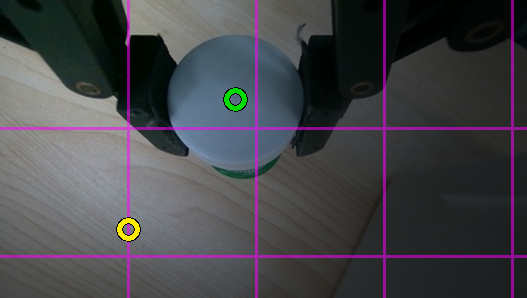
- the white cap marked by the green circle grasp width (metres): 0.04
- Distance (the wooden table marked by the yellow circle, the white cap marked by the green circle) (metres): 0.13
